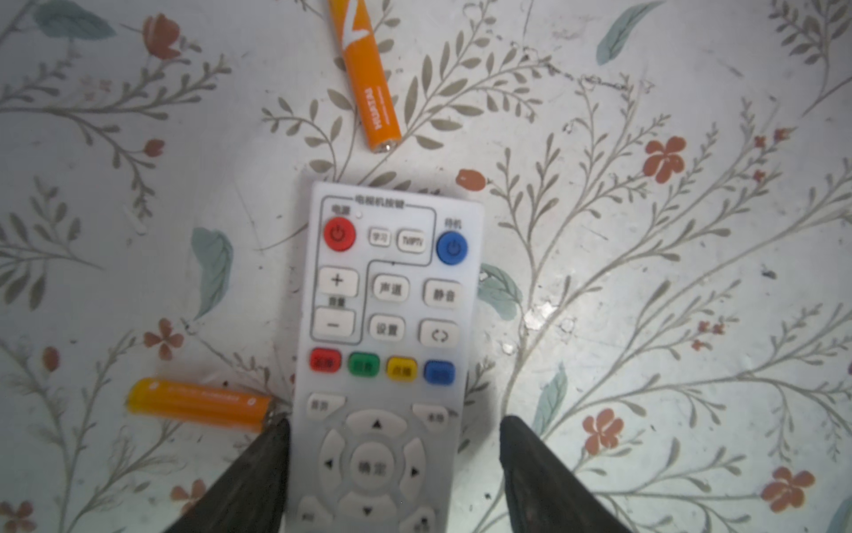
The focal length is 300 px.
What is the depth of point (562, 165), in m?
0.095
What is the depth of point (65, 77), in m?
0.091
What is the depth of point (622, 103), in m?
0.094
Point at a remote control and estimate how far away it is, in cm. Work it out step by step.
Location: (387, 323)
Edges: (297, 356), (466, 371)
Size in the image = √((466 − 297)² + (371 − 356)²) = 170 px
Physical size ≈ 4.7 cm
Distance = focal length × physical size ÷ size in the image = 300 × 4.7 ÷ 170 = 8.3 cm
